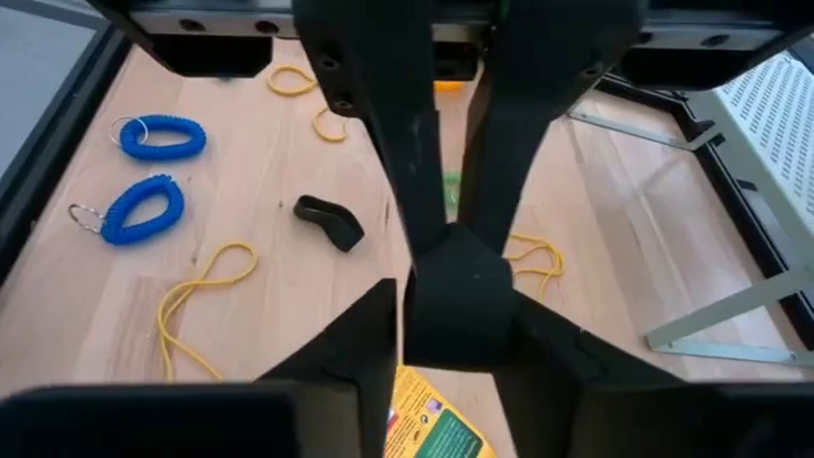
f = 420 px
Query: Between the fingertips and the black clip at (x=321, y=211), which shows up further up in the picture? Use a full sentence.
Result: The black clip at (x=321, y=211) is further up in the picture.
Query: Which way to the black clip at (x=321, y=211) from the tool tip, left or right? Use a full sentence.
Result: The lateral correction needed for the black clip at (x=321, y=211) is to the left.
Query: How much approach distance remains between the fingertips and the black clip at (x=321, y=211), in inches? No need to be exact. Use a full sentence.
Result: Depth-wise, along the approach, the black clip at (x=321, y=211) lies in front of the fingers by 8 inches.
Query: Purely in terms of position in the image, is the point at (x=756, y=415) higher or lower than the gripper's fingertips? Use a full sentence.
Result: In the image, the point at (x=756, y=415) appears lower than the gripper's fingertips.
